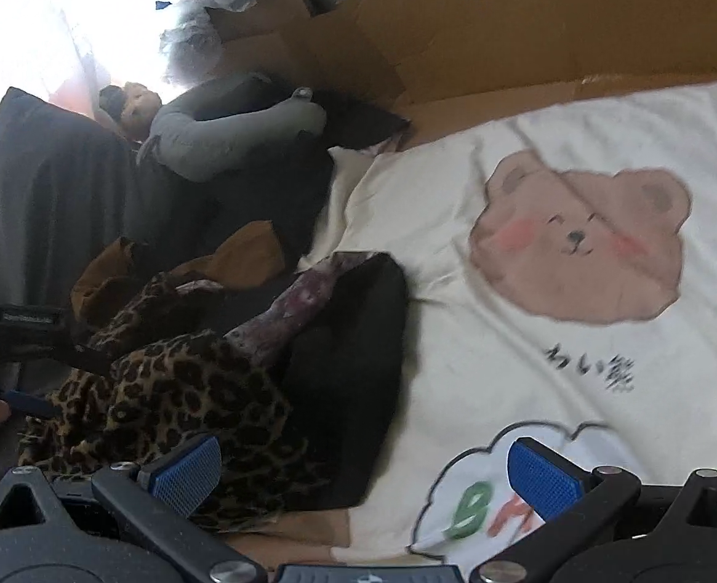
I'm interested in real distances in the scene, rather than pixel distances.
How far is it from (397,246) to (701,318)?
0.305 meters

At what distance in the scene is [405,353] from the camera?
391mm

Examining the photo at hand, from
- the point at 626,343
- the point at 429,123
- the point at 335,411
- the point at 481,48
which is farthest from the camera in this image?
the point at 429,123

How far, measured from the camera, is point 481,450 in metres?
0.298

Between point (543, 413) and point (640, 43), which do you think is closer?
point (543, 413)

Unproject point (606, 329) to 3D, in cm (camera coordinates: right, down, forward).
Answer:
(17.6, 2.4, 29.1)

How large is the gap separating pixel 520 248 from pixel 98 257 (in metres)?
0.544

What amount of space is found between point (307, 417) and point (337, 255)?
16.7 cm

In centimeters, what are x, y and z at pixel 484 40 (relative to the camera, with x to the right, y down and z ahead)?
(16.5, -34.2, 53.6)

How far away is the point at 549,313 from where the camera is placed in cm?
32.8

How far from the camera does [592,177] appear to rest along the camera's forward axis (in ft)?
1.229

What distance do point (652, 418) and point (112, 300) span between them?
59.2 centimetres

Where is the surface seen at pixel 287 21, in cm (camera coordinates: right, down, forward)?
(-11.4, -42.9, 62.8)

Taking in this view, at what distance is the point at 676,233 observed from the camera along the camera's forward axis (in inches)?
11.51

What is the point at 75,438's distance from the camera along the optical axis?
36.6 cm

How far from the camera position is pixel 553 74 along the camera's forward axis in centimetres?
51.9

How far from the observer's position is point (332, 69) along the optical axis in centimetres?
70.0

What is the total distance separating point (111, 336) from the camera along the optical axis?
16.20 inches

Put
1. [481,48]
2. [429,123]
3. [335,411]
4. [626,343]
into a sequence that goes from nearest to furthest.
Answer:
[626,343] < [335,411] < [481,48] < [429,123]

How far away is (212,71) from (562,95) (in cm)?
59.0

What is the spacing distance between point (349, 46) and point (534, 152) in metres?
0.378

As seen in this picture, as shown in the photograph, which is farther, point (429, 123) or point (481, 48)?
point (429, 123)

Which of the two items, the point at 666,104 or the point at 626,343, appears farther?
the point at 666,104
